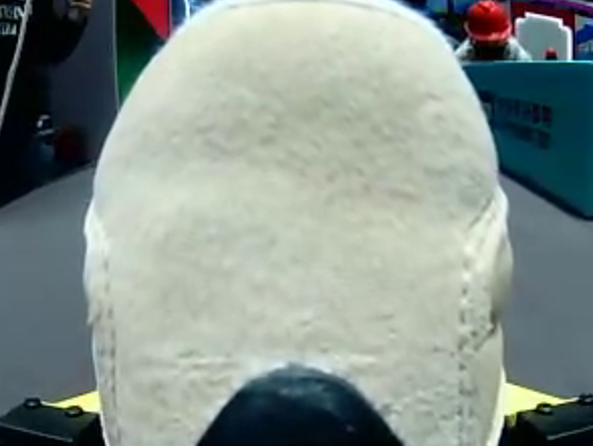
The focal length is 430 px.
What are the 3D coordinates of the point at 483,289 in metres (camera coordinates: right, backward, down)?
(0.028, -0.060, 0.010)

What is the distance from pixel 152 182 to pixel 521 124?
0.48m

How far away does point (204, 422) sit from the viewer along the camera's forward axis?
54 mm

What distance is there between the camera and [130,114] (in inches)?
2.57

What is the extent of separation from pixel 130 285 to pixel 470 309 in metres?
0.05

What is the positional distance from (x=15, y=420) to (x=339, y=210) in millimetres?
76

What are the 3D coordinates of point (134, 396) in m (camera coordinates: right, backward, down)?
(-0.025, -0.058, 0.026)

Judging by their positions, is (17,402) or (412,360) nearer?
(412,360)

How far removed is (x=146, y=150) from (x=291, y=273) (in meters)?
0.03

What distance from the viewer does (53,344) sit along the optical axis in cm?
17.7

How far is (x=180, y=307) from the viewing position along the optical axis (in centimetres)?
5.8

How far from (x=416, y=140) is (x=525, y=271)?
0.22 meters

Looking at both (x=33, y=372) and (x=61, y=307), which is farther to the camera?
(x=61, y=307)

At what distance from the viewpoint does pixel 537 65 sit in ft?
1.25

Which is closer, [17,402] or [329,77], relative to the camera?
[329,77]

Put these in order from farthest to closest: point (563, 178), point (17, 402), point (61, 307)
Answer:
point (563, 178), point (61, 307), point (17, 402)

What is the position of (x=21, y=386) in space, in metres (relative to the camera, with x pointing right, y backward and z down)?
(-0.118, -0.145, 0.069)

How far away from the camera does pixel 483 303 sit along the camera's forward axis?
60 mm

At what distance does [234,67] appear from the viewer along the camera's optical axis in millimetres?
61

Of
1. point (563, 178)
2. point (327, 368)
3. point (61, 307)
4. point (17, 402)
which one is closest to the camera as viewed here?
point (327, 368)

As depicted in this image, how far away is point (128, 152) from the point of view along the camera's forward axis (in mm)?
63

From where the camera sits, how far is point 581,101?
31.0 cm

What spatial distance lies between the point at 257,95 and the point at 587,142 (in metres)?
0.36
